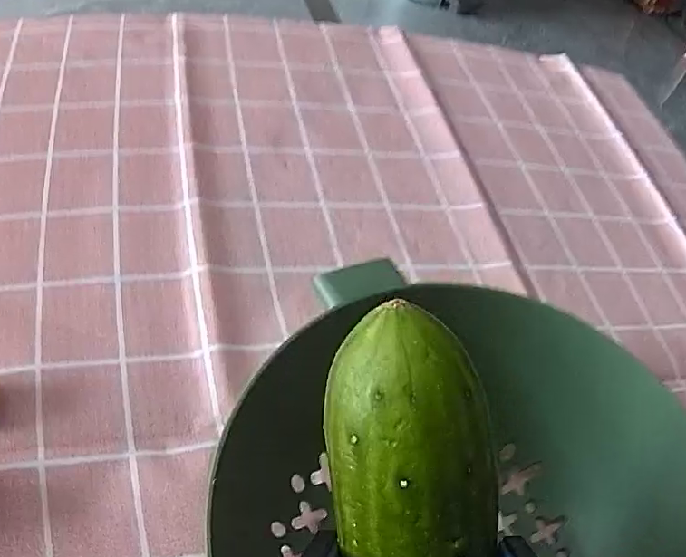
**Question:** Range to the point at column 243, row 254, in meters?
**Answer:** About 0.339 meters

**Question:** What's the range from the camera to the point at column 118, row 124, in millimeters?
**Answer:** About 381 millimeters

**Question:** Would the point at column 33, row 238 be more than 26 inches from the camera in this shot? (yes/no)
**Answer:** No

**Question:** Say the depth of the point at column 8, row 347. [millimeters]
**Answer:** About 274 millimeters

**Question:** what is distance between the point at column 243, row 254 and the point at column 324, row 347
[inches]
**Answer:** About 5.0 inches

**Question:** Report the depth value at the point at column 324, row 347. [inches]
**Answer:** About 8.8 inches

